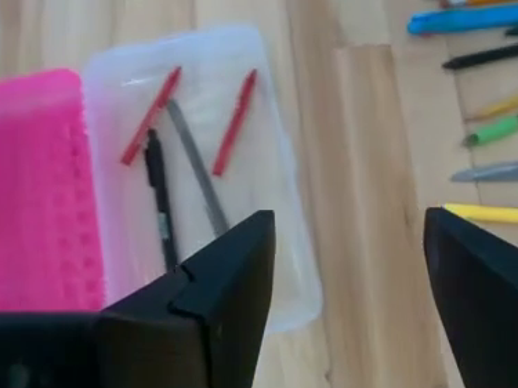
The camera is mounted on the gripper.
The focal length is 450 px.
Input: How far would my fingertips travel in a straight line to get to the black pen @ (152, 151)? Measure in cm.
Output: 26.1 centimetres
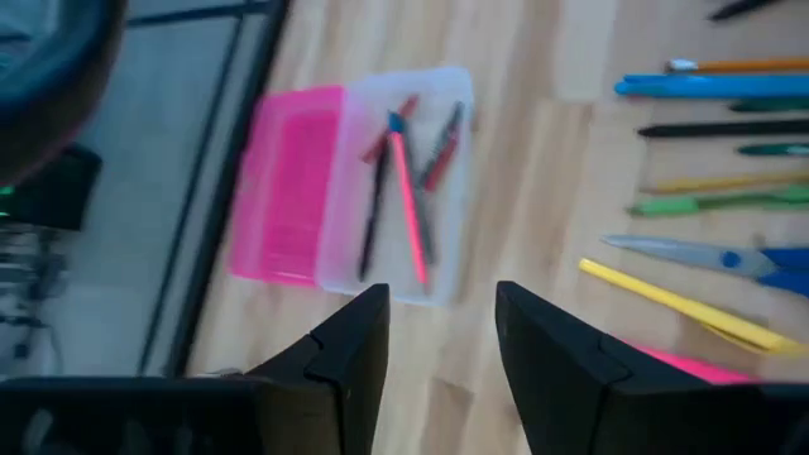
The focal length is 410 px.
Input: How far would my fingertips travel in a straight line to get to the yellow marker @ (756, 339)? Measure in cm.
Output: 26.3 centimetres
